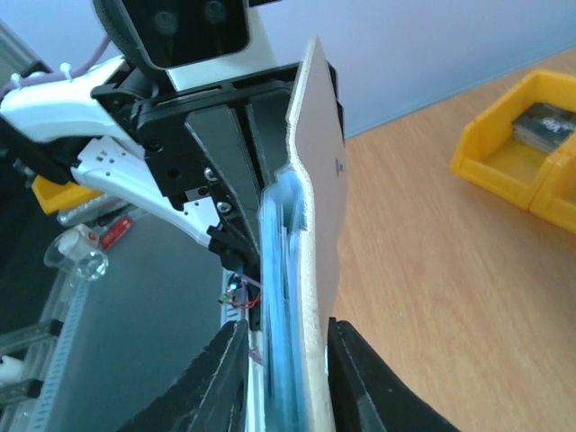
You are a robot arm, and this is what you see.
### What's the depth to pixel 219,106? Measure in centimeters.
15.3

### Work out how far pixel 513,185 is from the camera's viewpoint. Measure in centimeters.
44.2

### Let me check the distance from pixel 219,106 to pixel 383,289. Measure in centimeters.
39.5

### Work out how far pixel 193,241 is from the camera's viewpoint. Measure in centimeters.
69.6

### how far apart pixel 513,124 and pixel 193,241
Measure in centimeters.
57.6

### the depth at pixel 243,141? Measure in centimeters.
14.5

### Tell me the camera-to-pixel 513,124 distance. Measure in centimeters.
51.3

